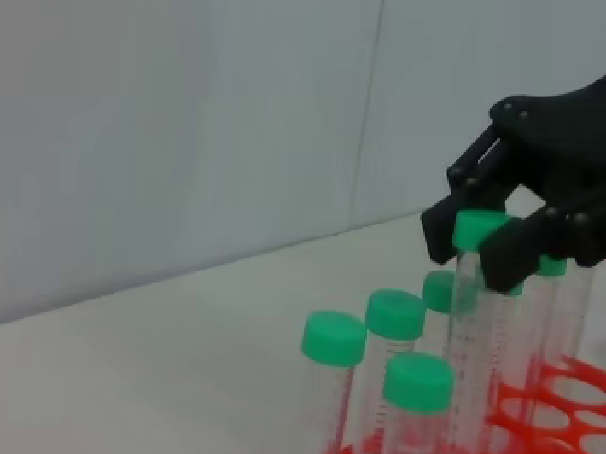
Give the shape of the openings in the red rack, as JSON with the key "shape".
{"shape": "round"}

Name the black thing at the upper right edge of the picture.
Gripper fingers

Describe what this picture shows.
A black gripper holds the cap of a clear tube among other green-capped tubes at a red rack, with a pale surface and a plain light wall behind.

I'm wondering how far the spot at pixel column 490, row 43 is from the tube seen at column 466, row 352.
54.2cm

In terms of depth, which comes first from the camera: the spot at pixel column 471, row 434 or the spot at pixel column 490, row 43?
the spot at pixel column 471, row 434

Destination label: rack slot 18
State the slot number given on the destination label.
Slot 18

